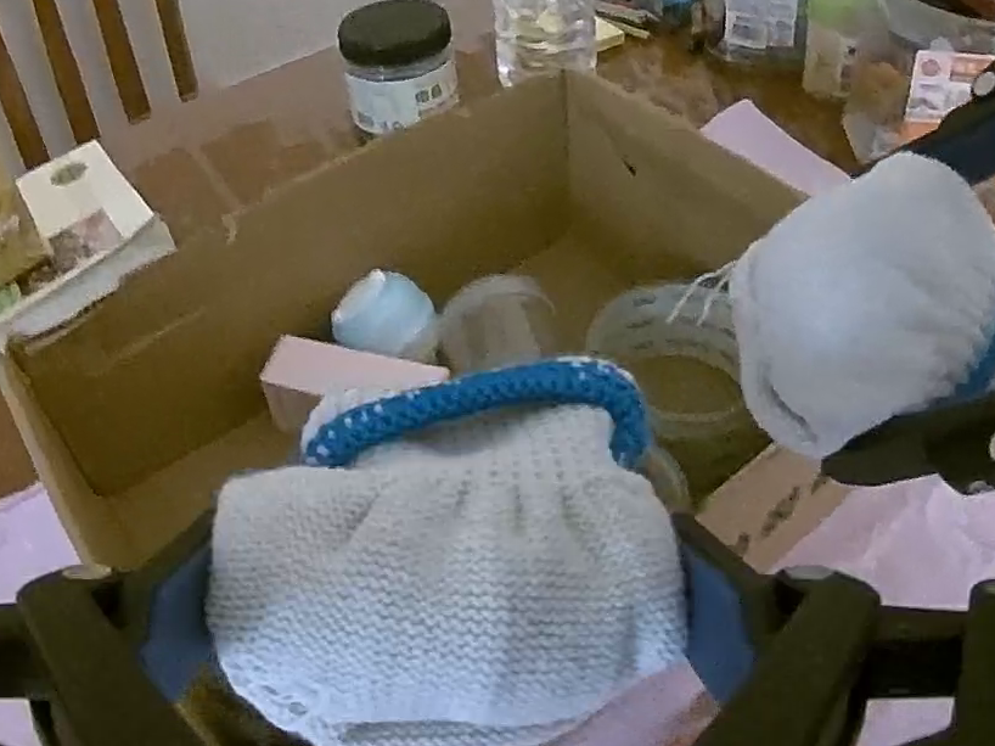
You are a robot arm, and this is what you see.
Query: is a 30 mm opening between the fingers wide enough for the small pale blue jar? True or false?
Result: False.
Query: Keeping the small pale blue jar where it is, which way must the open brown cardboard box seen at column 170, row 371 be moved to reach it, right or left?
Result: Right.
